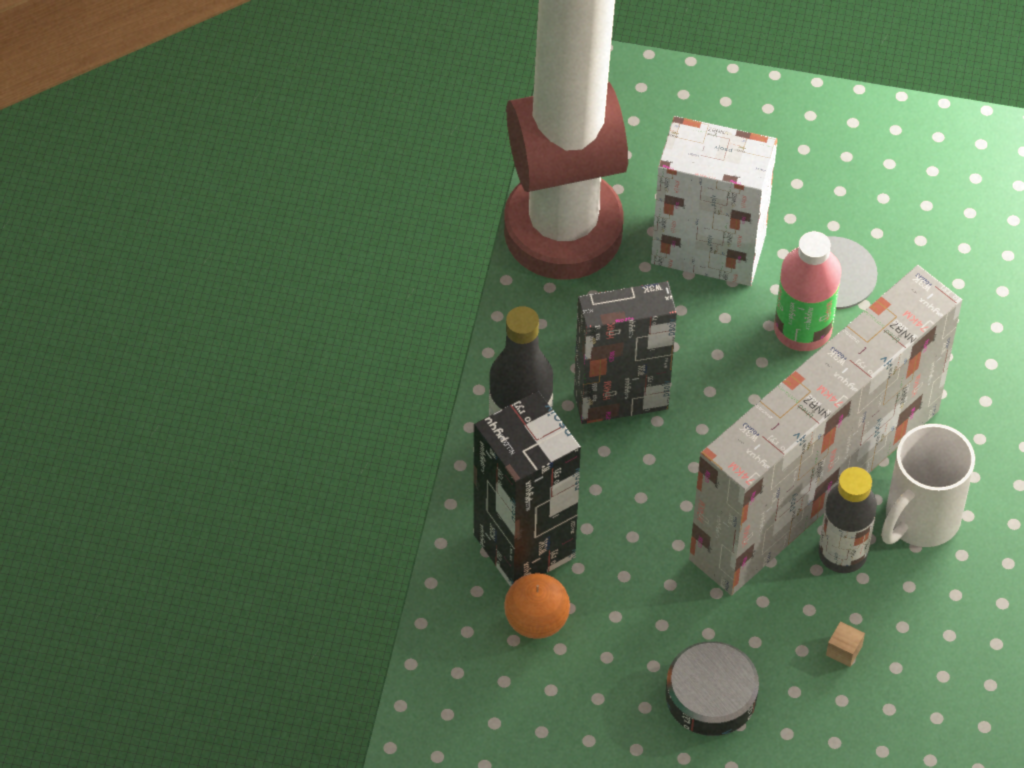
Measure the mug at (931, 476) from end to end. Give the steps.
Real size ≈ 12.1 cm
Opposite edges: (918, 545), (941, 425)
Apparent size = √((941 − 918)² + (545 − 425)²) = 122 px
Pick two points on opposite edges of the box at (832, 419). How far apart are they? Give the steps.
Real size ≈ 34.0 cm
Opposite edges: (690, 547), (960, 306)
Apparent size = √((960 − 690)² + (547 − 306)²) = 362 px
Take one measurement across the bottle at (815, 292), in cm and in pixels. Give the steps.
Real size ≈ 5.6 cm
Opposite edges: (779, 287), (837, 295)
Apparent size = √((837 − 779)² + (295 − 287)²) = 59 px
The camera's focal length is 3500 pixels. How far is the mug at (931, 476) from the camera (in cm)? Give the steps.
Distance = focal length × real size ÷ apparent size = 3500 × 12.1 ÷ 122 = 347.1 cm
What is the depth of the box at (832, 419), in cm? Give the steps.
Distance = focal length × real size ÷ apparent size = 3500 × 34.0 ÷ 362 = 328.7 cm
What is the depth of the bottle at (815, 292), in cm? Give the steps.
Distance = focal length × real size ÷ apparent size = 3500 × 5.6 ÷ 59 = 332.2 cm
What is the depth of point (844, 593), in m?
3.32
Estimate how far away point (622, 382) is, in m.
3.37
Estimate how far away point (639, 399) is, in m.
3.40
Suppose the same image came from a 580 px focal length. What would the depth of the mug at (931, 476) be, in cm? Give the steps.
Distance = focal length × real size ÷ apparent size = 580 × 12.1 ÷ 122 = 57.5 cm
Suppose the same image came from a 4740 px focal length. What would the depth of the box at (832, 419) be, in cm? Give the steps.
Distance = focal length × real size ÷ apparent size = 4740 × 34.0 ÷ 362 = 445.2 cm
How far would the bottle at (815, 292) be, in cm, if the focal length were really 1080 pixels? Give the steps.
Distance = focal length × real size ÷ apparent size = 1080 × 5.6 ÷ 59 = 102.5 cm
